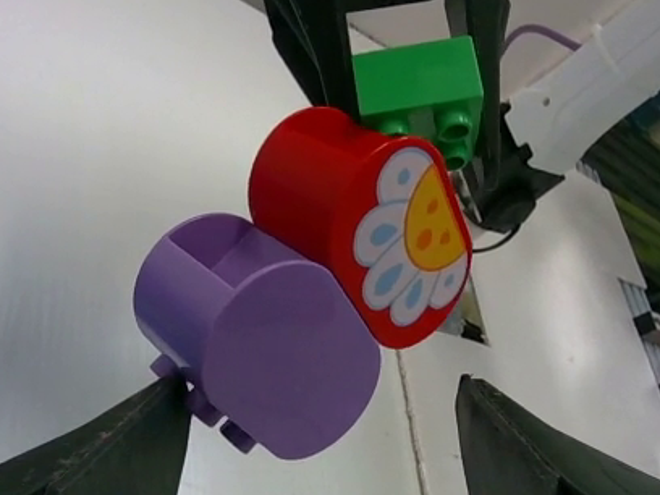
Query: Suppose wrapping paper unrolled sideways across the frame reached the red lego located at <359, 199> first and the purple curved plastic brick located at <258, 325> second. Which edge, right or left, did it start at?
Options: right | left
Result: right
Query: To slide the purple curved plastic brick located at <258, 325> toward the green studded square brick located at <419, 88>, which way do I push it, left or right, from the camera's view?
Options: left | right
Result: right
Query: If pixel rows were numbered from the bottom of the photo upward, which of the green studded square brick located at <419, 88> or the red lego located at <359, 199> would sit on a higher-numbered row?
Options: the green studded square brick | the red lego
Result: the green studded square brick
